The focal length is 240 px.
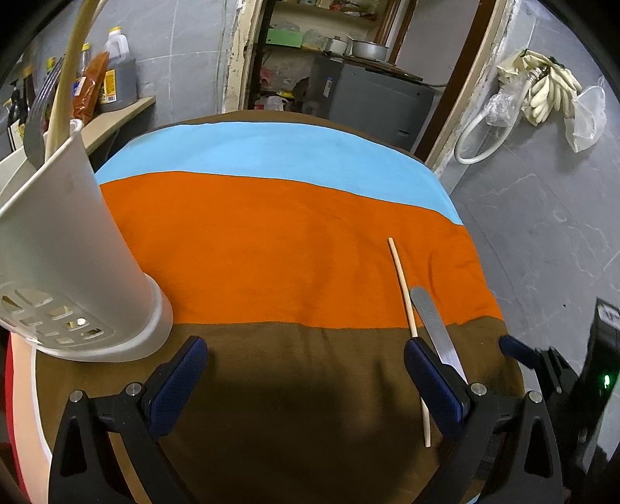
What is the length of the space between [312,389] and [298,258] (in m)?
0.098

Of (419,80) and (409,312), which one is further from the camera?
(419,80)

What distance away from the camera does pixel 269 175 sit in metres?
0.236

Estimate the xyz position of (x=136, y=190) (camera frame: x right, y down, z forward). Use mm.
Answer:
(-168, -79, 184)

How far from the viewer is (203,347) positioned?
0.359 ft

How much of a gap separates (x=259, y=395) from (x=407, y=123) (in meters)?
1.246

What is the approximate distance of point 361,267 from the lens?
19.7cm

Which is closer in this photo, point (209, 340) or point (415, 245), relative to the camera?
point (209, 340)

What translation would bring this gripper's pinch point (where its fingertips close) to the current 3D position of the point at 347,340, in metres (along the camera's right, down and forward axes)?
(0.028, 0.013, 0.025)

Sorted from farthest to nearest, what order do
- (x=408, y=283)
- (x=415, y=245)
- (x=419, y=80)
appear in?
(x=419, y=80)
(x=415, y=245)
(x=408, y=283)

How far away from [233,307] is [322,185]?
0.541 ft

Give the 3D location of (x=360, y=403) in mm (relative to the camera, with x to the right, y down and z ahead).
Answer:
(33, 83, 130)

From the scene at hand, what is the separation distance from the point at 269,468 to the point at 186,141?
343mm

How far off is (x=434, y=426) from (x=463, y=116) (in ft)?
2.849

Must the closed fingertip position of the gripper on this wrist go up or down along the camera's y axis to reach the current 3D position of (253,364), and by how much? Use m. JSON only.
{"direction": "down", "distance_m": 0.021}

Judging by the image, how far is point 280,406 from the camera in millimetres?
121

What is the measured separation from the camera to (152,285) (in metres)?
0.123

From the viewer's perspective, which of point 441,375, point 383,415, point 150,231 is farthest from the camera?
point 150,231

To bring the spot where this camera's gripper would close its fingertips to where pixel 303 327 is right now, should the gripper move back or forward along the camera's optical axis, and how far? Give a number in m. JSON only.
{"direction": "forward", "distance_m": 0.024}

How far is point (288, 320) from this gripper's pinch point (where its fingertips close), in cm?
2.8

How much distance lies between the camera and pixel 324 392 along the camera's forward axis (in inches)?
5.16

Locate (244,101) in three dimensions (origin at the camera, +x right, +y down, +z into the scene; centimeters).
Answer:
(-17.9, -48.6, 54.6)

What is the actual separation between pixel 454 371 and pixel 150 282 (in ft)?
0.545

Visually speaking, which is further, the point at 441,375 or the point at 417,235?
the point at 417,235

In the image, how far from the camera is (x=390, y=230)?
23.6cm

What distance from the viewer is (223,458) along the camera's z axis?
9.4cm

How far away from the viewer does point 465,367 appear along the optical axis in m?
0.158
